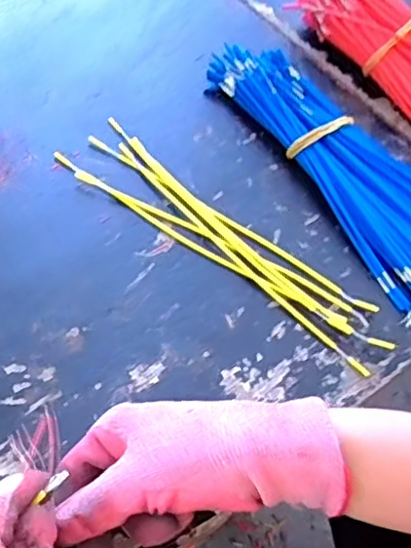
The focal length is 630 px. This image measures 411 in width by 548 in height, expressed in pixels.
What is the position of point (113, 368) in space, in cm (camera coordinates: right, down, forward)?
(-5.7, 5.9, 38.1)

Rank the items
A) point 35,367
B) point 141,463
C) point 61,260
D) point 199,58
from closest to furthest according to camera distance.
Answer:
point 141,463 < point 35,367 < point 61,260 < point 199,58

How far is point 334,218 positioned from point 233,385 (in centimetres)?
14.4

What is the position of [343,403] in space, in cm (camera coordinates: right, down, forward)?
(8.1, 8.0, 39.3)

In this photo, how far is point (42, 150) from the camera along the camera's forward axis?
45.7cm

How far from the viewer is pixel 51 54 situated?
508 mm

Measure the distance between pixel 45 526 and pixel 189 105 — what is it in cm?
34.3

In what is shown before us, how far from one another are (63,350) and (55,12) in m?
0.297

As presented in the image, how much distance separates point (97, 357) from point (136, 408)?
8.8cm

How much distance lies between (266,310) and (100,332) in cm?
10.7

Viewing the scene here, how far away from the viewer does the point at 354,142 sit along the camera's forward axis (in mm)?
480

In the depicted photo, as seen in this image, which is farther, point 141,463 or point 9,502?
point 141,463

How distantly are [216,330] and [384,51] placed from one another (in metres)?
0.247

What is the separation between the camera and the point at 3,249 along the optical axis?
0.411 metres

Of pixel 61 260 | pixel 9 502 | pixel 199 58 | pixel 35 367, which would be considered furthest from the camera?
pixel 199 58

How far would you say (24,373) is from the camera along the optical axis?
369 mm

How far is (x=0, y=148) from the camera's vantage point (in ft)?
1.490

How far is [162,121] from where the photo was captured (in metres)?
0.489

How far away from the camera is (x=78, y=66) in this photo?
19.95 inches

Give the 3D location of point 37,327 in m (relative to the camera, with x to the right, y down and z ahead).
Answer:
(-0.107, 0.034, 0.387)

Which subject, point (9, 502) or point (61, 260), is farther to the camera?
point (61, 260)

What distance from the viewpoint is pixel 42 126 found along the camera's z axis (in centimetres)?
46.9

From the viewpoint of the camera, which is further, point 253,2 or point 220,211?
point 253,2
